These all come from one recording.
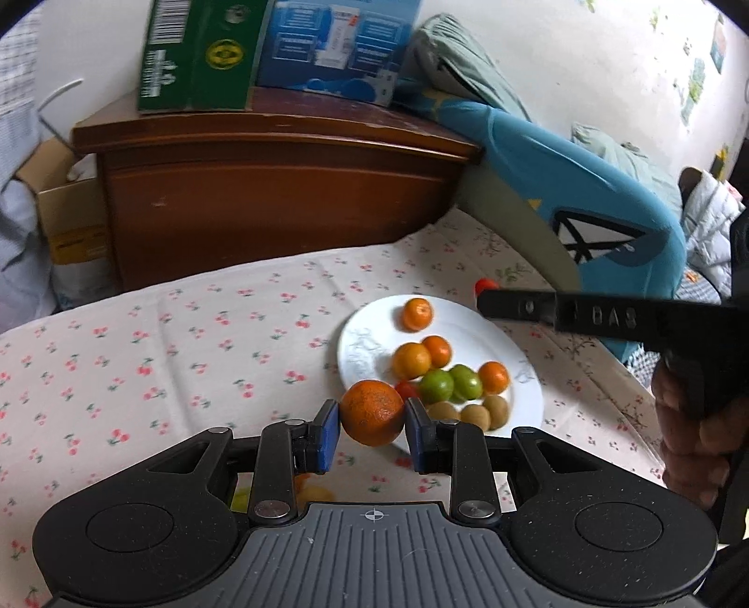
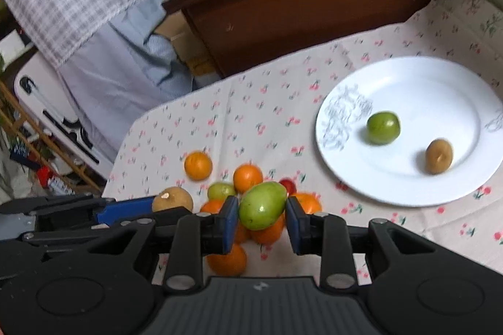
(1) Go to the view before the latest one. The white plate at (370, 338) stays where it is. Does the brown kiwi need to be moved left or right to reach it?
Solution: left
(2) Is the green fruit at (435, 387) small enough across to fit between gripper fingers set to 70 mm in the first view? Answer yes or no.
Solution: yes
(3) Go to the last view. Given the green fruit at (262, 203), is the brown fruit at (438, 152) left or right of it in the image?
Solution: right
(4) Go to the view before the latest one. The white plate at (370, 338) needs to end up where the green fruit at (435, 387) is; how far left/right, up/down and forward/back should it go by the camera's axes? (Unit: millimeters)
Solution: 54 right, 38 down, 49 back
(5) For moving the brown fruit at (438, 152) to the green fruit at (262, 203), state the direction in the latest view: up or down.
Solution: down
